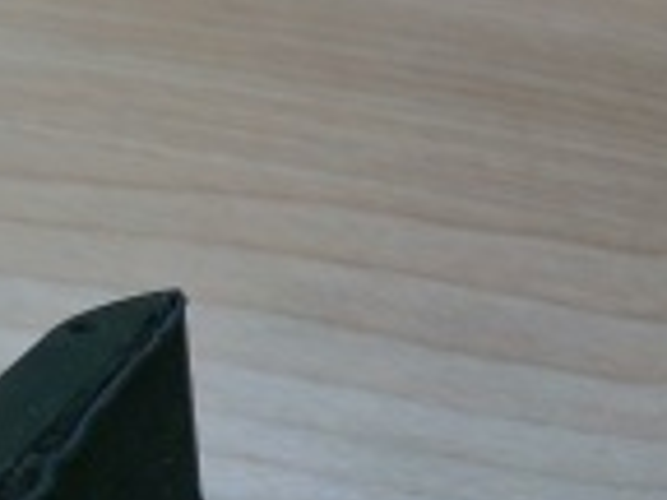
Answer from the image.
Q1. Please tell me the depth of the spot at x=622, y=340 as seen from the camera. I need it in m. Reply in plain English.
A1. From the viewpoint of this photo, the spot at x=622, y=340 is 0.124 m away.

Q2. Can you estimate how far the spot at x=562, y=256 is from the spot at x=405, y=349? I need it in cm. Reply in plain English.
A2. From the spot at x=405, y=349 to the spot at x=562, y=256 it is 2.4 cm.

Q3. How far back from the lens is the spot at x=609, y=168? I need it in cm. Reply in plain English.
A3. Measured from the camera, the spot at x=609, y=168 is 13.8 cm away.

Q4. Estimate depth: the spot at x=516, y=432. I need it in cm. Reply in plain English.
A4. The distance between the lens and the spot at x=516, y=432 is 12.1 cm.

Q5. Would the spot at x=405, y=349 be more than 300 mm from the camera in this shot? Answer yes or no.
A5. no

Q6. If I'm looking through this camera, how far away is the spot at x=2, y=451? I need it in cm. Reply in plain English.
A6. The spot at x=2, y=451 lies at roughly 7.0 cm from the camera.

